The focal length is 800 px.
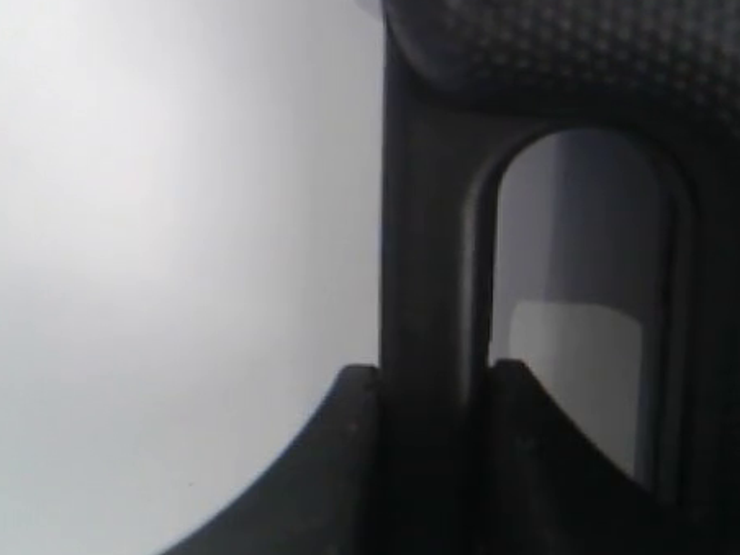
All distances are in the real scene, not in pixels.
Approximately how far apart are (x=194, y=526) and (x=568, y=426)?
0.11 m

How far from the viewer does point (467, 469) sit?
4.13 inches

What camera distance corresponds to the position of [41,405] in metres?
0.18

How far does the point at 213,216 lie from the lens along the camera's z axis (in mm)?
165

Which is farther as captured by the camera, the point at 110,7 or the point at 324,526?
the point at 110,7

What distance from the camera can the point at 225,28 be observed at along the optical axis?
0.16 m

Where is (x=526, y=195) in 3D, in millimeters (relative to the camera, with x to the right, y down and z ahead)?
(29, -15, 149)

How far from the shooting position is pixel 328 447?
3.60 inches

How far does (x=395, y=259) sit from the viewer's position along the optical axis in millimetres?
103

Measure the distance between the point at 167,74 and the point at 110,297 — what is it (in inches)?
1.89

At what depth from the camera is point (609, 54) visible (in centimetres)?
8.4

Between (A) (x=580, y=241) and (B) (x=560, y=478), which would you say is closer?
(B) (x=560, y=478)

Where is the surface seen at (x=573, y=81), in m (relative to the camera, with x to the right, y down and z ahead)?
(0.022, -0.022, 0.086)

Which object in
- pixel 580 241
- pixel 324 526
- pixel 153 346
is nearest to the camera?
pixel 324 526

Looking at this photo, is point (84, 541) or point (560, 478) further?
point (84, 541)

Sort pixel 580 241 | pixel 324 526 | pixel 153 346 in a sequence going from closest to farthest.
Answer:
1. pixel 324 526
2. pixel 580 241
3. pixel 153 346

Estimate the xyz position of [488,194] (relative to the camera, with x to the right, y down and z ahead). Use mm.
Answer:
(15, -11, 101)

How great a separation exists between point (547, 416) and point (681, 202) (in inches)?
1.22

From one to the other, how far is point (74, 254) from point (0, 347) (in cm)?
2.8

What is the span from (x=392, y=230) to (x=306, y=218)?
0.06m

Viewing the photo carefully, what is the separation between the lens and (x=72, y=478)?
0.18m

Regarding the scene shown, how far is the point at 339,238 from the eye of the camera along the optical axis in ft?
0.52
